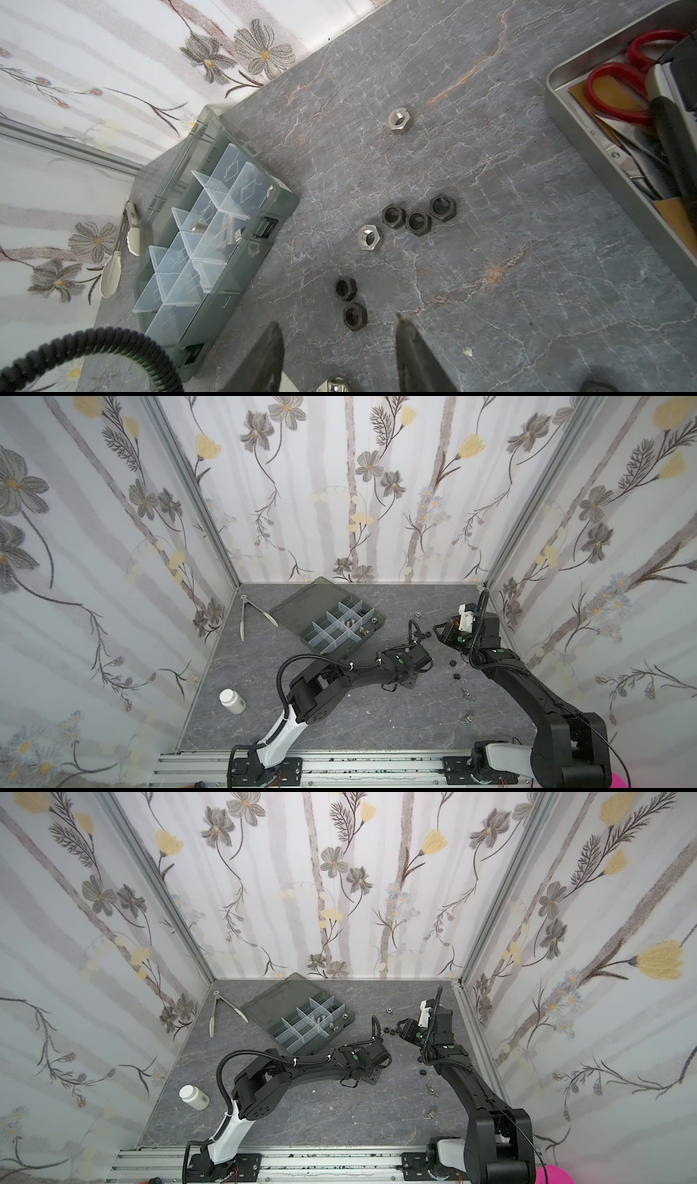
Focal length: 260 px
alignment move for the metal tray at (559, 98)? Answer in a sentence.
I'd say 15.9 centimetres to the right and 5.7 centimetres up.

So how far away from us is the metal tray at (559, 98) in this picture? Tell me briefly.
18.5 centimetres or so.

